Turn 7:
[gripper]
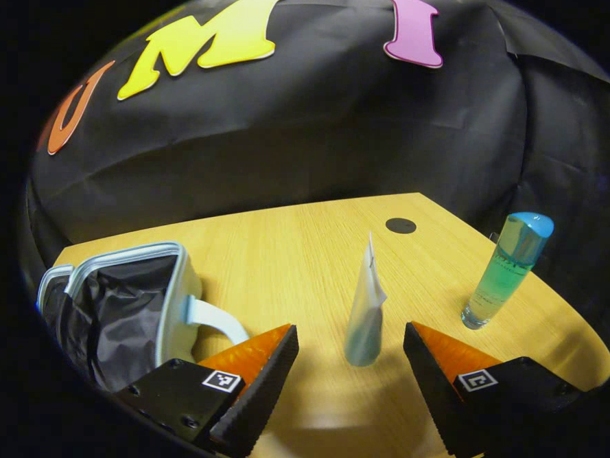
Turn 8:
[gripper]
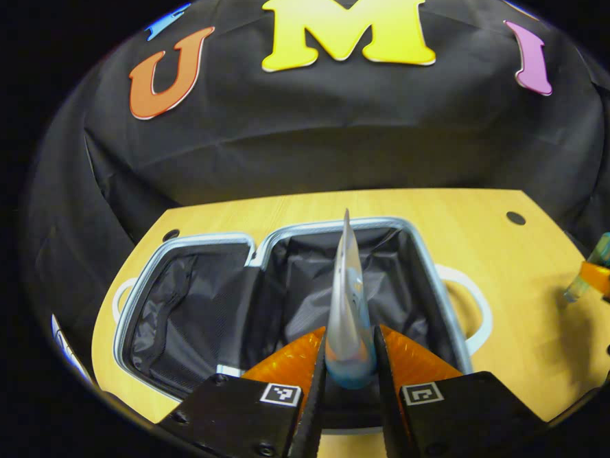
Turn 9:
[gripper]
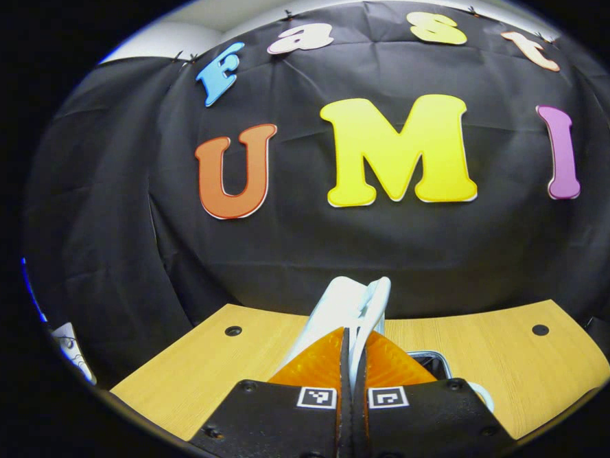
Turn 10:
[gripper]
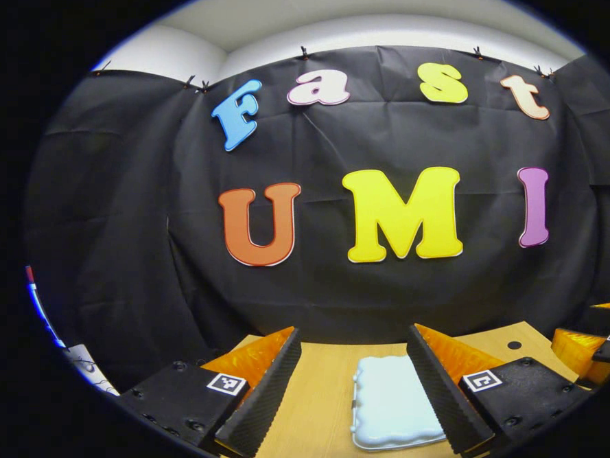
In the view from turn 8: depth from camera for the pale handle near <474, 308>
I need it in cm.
21.4
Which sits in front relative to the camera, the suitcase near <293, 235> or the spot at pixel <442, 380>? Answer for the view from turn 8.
spot at pixel <442, 380>
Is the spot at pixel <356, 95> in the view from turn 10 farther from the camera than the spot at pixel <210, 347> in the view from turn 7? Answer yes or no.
yes
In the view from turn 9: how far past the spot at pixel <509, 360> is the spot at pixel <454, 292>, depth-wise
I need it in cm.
19.4
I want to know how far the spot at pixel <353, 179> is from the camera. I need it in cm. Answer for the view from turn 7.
41.1
